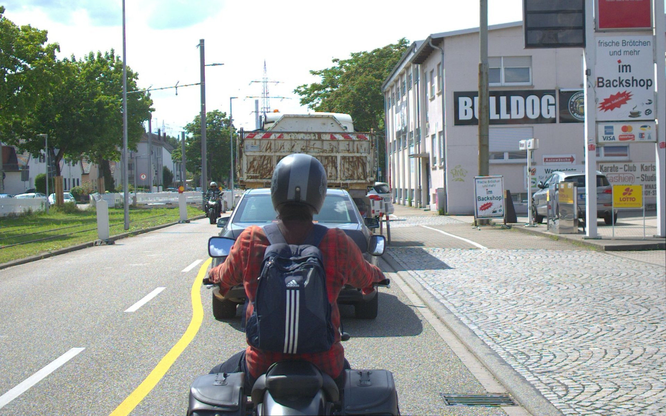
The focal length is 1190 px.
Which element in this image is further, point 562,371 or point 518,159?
point 518,159

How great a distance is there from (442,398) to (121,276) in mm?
11641

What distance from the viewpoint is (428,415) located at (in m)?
8.02

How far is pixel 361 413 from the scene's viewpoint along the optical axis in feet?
14.8

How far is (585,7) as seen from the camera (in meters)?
25.5

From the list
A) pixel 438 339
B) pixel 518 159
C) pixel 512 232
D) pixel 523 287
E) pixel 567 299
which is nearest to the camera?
pixel 438 339

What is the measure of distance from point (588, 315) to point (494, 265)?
791cm

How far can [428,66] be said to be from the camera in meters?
59.4

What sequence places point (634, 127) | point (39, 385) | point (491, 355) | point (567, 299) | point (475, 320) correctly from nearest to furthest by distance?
point (39, 385)
point (491, 355)
point (475, 320)
point (567, 299)
point (634, 127)

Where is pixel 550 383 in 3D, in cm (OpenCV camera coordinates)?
(164, 133, 887)

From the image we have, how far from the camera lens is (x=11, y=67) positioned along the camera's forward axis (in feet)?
186

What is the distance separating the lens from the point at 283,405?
4.45 metres

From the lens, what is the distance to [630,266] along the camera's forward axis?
1937 centimetres

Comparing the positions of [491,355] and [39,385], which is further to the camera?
[491,355]

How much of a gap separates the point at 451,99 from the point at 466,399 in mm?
43753

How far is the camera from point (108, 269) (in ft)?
68.5

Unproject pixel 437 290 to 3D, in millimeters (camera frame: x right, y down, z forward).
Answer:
(1484, 1201, 16569)

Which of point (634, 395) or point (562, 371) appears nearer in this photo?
point (634, 395)

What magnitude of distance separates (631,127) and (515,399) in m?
17.9

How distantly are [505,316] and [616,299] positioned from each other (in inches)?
72.2

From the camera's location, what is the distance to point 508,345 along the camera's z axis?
11027 millimetres

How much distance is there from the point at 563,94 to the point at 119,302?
121ft

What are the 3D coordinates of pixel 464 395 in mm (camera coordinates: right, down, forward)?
(998, 1413, 8832)
